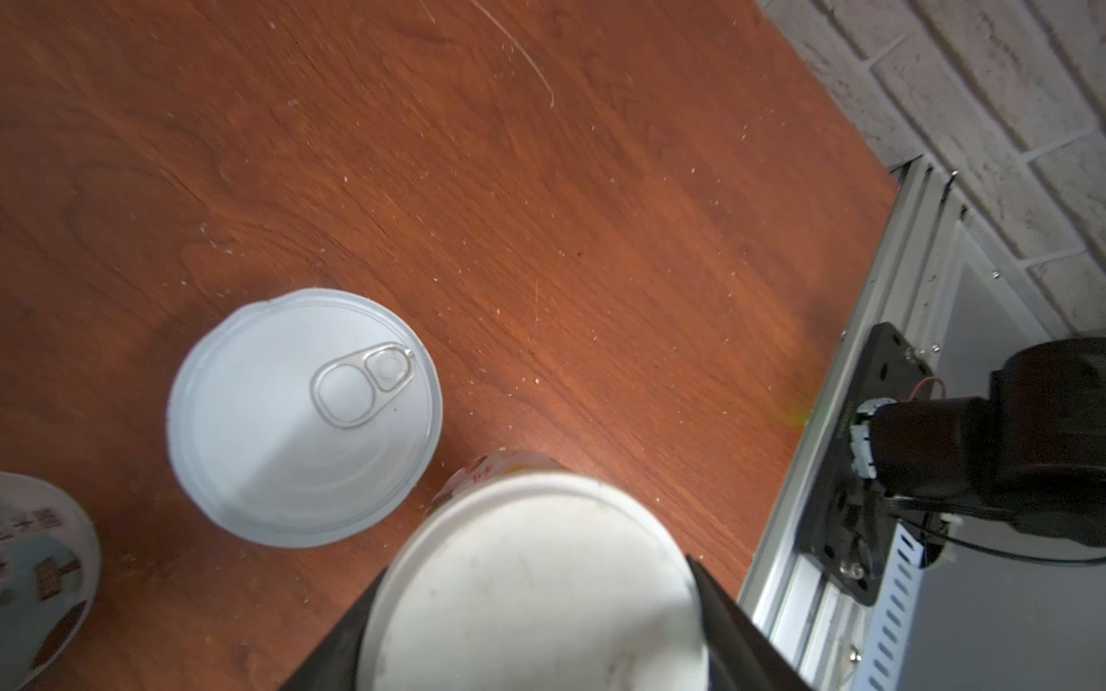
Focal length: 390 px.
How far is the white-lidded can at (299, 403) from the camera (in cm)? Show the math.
True span ≈ 7.3 cm
Edge pixels: (270, 300), (338, 539)
Apparent span = √((338 - 270)² + (539 - 300)²) = 248 px
Distance = focal length × true span / apparent span = 390 × 7.3 / 248 = 11.5 cm
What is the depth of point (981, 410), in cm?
23.0
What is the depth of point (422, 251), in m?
0.207
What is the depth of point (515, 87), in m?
0.245
